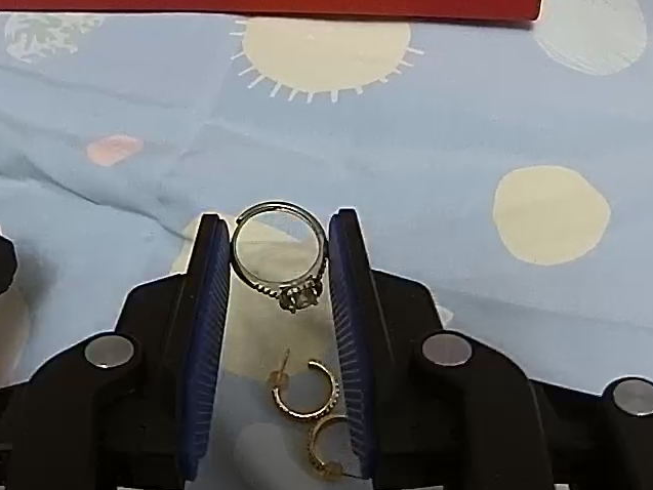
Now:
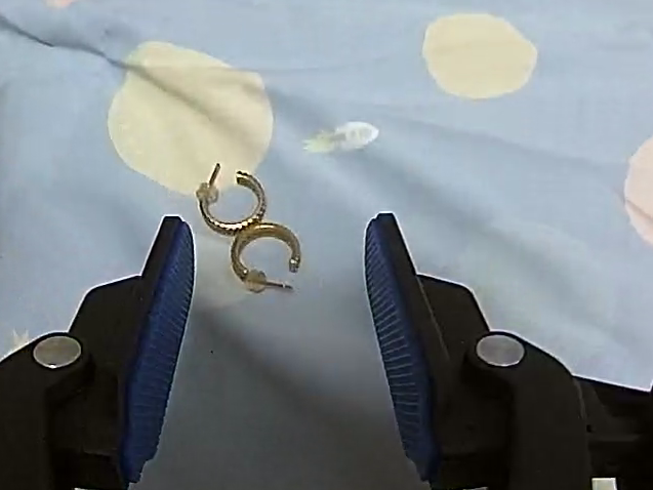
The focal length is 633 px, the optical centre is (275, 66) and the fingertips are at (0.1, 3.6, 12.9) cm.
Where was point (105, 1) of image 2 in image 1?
[153, 159]
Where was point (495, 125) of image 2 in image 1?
[569, 296]
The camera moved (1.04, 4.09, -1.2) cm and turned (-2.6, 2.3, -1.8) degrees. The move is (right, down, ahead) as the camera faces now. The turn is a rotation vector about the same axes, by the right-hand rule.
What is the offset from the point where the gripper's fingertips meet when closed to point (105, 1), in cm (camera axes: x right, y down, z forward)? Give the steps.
Same point in image 1: (153, 159)
Lens distortion: small
With the camera's turn undone = (153, 159) rotated by (2.6, -2.3, 1.8) degrees = (125, 126)
Disparity in y = 126 − 1 = 125 px
Pixels from centre = 126 − 66 = 60 px
Depth = (focal length × move down − pixels from centre × move ahead) ÷ disparity = (633 × 4.09 − 60 × (-1.2)) ÷ 125 = (2588.97 − (-72)) ÷ 125 = 2660.97 ÷ 125 = 21.3 cm
Right of the camera ≈ -5.9 cm
Down from the camera ≈ -2.3 cm
Offset = (right, down, depth) − fingertips = (-5.9, -2.3, 21.3) − (0.1, 3.6, 12.9) = (-6.0, -5.9, 8.4) cm
Between the fingers? no
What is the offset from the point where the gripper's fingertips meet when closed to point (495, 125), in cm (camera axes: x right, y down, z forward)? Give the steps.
Same point in image 1: (569, 296)
Lens distortion: too large to triangulate
Depth by eye ≈ 16.8 cm
Right of the camera ≈ 6.1 cm
Down from the camera ≈ 1.6 cm
Offset = (right, down, depth) − fingertips = (6.1, 1.6, 16.8) − (0.1, 3.6, 12.9) = (6.0, -2.0, 3.9) cm
Between the fingers? no
